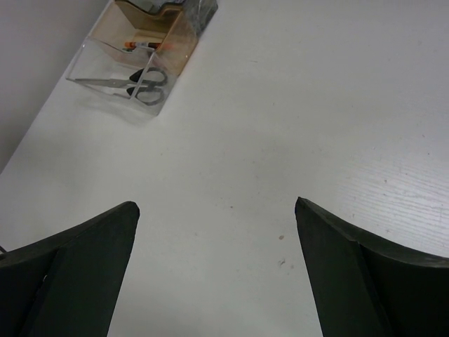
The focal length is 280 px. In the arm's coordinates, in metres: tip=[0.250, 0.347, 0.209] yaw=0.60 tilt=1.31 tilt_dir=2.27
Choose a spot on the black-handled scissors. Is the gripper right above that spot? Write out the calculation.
Black-handled scissors: pixel (150, 86)
Going straight down, the gripper lands at: (278, 251)
Gap right in the picture ~ -0.156 m
Gap up in the picture ~ 0.233 m
Picture right, in the arm's axes = (cos(yaw), sin(yaw)) = (cos(0.60), sin(0.60)) = (0.825, 0.565)
Picture up, in the arm's axes = (-sin(yaw), cos(yaw)) = (-0.565, 0.825)
Move = gap right * picture right + gap up * picture up = -0.156 * (0.825, 0.565) + 0.233 * (-0.565, 0.825) = (-0.260, 0.104) m
New position = tip + move = (0.250, 0.347) + (-0.260, 0.104) = (-0.010, 0.451) m
Distance to move = sqrt((-0.260)**2 + 0.104**2) = 0.280 m
Lined up (within 0.02 m)? 0.280 >= 0.02, so no
